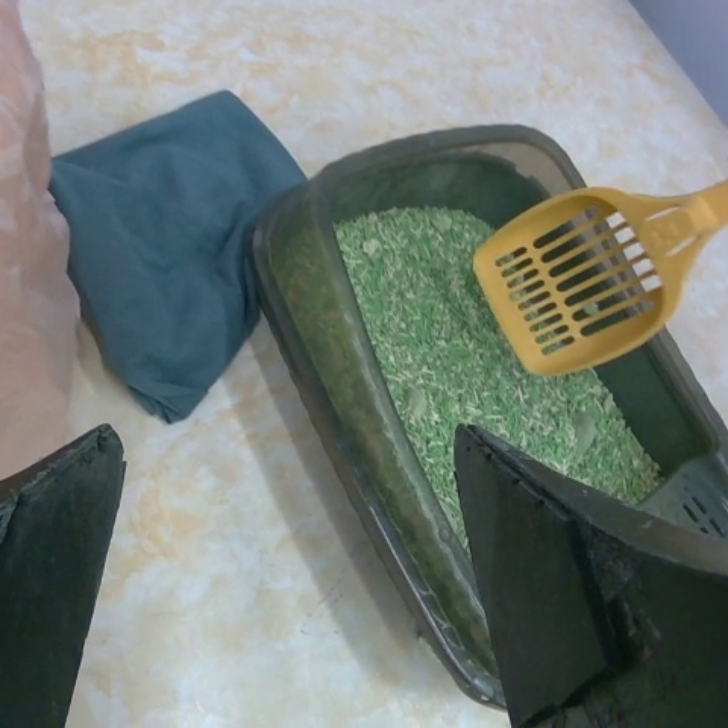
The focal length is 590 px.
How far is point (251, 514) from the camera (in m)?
0.371
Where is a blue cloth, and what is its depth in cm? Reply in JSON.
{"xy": [161, 200], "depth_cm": 40.2}
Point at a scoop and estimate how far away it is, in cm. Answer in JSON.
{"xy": [583, 276], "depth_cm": 37.2}
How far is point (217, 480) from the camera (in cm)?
37.5
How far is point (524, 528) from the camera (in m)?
0.103
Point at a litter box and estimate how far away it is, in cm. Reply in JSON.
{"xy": [487, 173], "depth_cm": 44.2}
